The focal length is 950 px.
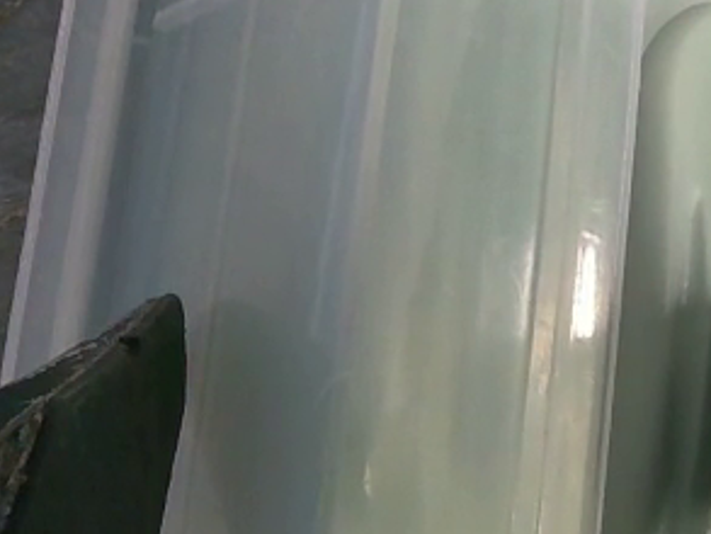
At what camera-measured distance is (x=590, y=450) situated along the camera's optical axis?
12.0 cm

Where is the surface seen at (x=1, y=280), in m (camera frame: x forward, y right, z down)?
(0.290, -0.101, 0.003)

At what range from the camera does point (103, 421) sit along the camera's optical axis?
11.8 centimetres

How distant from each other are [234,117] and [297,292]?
40 mm

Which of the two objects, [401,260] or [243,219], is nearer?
[401,260]

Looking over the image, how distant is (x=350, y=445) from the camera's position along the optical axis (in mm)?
111

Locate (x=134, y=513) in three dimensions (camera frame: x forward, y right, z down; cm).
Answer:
(12.9, -2.8, 3.1)

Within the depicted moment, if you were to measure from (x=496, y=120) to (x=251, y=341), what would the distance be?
4.6 cm

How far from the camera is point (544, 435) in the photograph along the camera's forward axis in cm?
11.6

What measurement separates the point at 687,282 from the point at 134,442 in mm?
78

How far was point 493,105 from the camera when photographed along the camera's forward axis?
115mm

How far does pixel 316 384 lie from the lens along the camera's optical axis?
117mm

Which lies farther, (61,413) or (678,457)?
(678,457)

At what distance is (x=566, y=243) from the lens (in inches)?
4.66

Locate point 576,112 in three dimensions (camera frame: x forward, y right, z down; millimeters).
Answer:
(119, 29, -20)

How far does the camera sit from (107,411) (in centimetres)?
12.0

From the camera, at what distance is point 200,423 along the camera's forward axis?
147 millimetres

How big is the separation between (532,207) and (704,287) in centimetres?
3.3

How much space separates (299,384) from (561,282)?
35mm

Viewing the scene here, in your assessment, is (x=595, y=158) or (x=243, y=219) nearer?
(x=595, y=158)

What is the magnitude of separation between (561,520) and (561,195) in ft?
0.13
